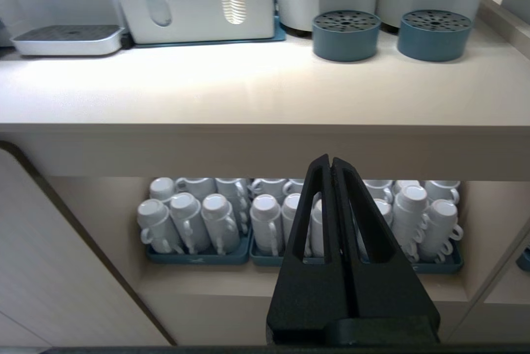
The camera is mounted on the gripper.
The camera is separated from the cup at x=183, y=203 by 76.7 cm.
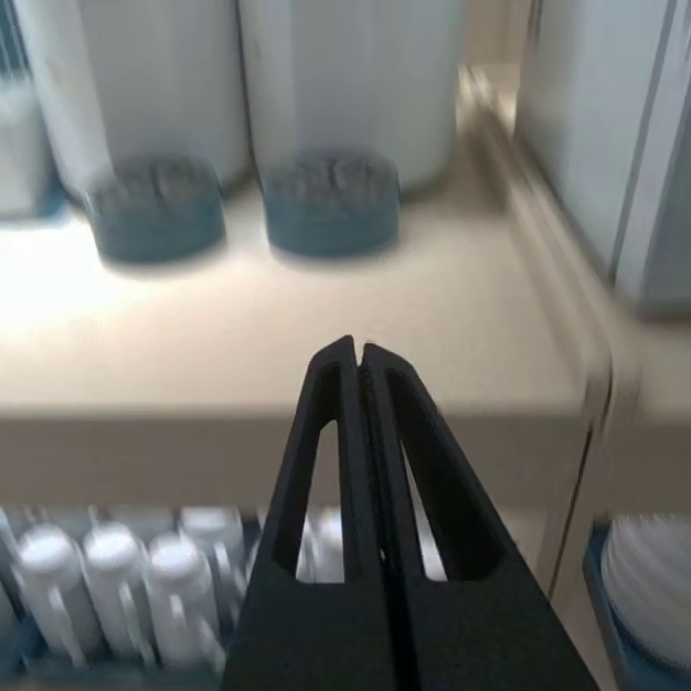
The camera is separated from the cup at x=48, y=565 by 79.5 cm.
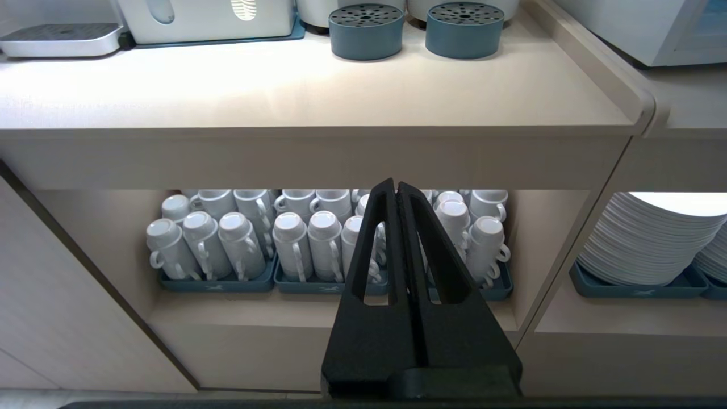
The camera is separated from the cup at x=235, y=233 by 79.3 cm.
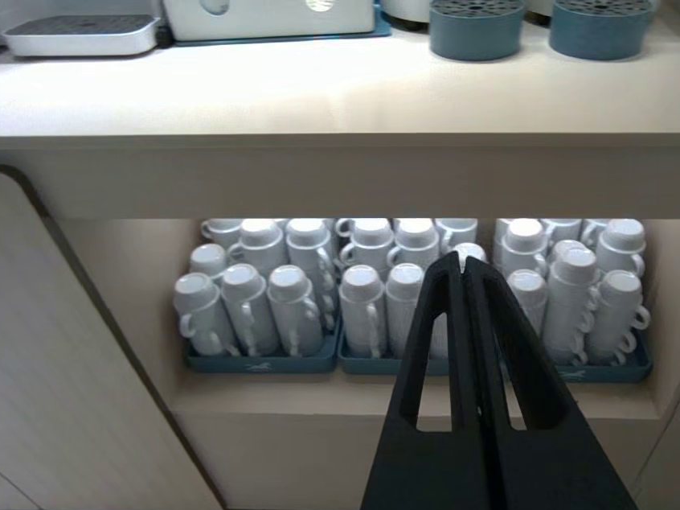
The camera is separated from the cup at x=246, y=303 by 85.5 cm.
